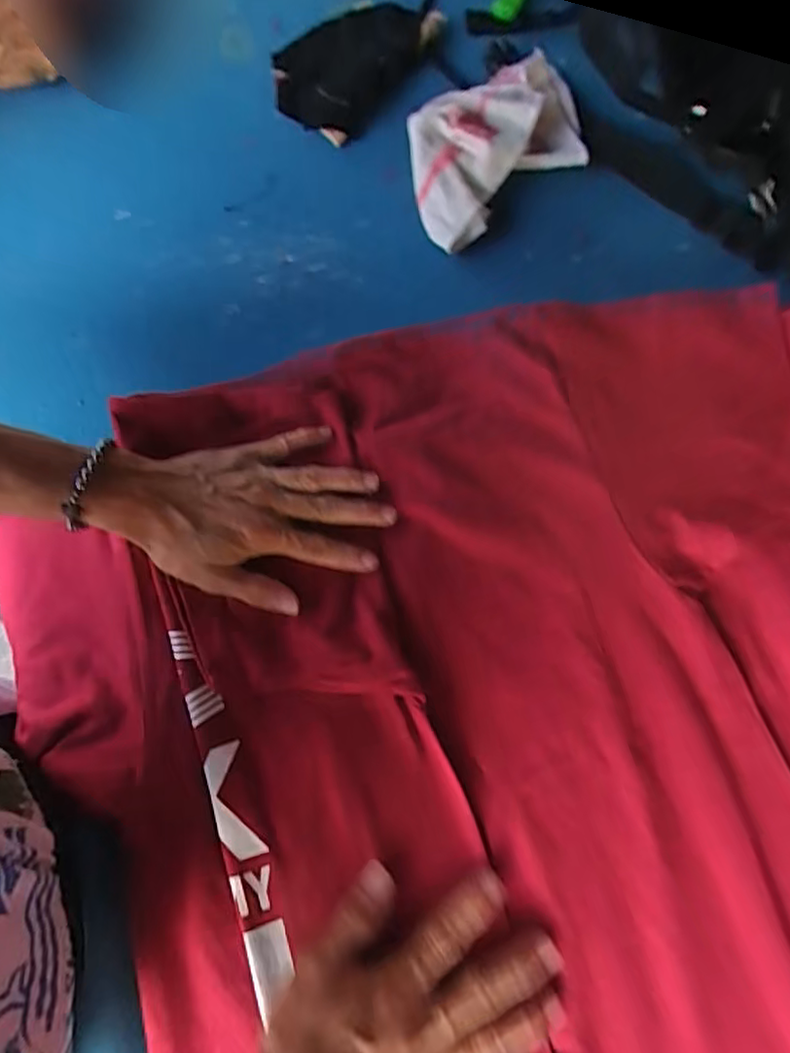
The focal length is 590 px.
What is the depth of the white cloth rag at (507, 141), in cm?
52.5
